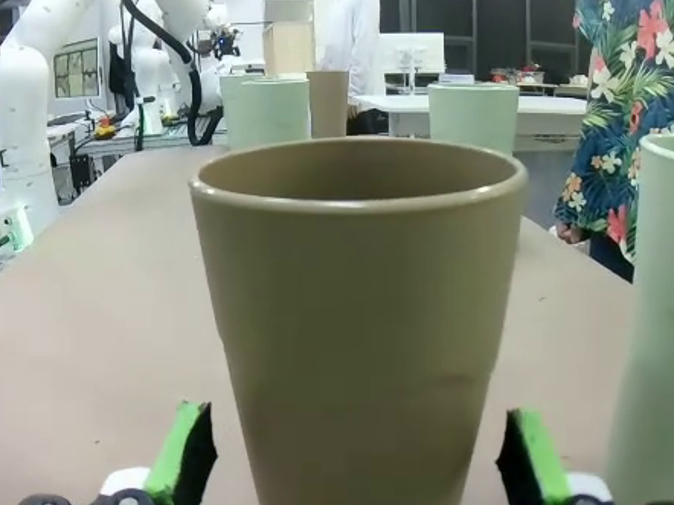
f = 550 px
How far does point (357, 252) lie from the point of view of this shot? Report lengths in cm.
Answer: Approximately 10.7 centimetres.
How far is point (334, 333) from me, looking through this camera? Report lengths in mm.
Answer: Approximately 115 millimetres.
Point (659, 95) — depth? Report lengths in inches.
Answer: Approximately 23.9 inches.
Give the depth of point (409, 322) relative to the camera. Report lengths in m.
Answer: Approximately 0.114 metres.
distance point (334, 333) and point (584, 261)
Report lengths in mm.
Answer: Approximately 454 millimetres.
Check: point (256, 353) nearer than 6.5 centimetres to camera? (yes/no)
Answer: No.
